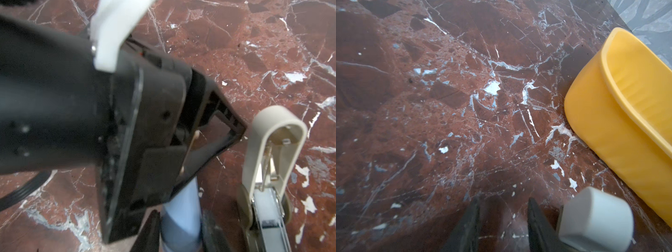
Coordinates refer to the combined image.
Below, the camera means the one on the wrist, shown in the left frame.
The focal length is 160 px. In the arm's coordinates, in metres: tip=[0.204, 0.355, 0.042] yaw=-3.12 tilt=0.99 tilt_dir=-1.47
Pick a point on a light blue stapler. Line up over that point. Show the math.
Light blue stapler: pixel (182, 204)
Spot straight below the gripper: (177, 217)
Offset right in the image: about 0.004 m
Offset up in the image: about 0.007 m
Image right, in the arm's axes = (cos(yaw), sin(yaw)) = (cos(-3.12), sin(-3.12)) = (-1.000, -0.022)
Image up, in the arm's axes = (-sin(yaw), cos(yaw)) = (0.022, -1.000)
Move = offset right * image right + offset up * image up = 0.004 * (-1.000, -0.022) + 0.007 * (0.022, -1.000) = (-0.004, -0.007) m
Target = tip + move = (0.204, 0.355) + (-0.004, -0.007) = (0.200, 0.348) m
Distance to move = sqrt((-0.004)^2 + (-0.007)^2) = 0.008 m
Lined up before moving (within 0.02 m)? 0.008 < 0.02, so yes
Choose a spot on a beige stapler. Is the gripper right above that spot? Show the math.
Beige stapler: pixel (274, 141)
Spot straight below the gripper: (177, 217)
Offset right in the image: about 0.060 m
Offset up in the image: about 0.036 m
Image right, in the arm's axes = (cos(yaw), sin(yaw)) = (cos(-3.12), sin(-3.12)) = (-1.000, -0.022)
Image up, in the arm's axes = (-sin(yaw), cos(yaw)) = (0.022, -1.000)
Move = offset right * image right + offset up * image up = 0.060 * (-1.000, -0.022) + 0.036 * (0.022, -1.000) = (-0.059, -0.037) m
Target = tip + move = (0.204, 0.355) + (-0.059, -0.037) = (0.145, 0.318) m
Distance to move = sqrt((-0.059)^2 + (-0.037)^2) = 0.070 m
Lined up (within 0.02 m)? 0.070 >= 0.02, so no
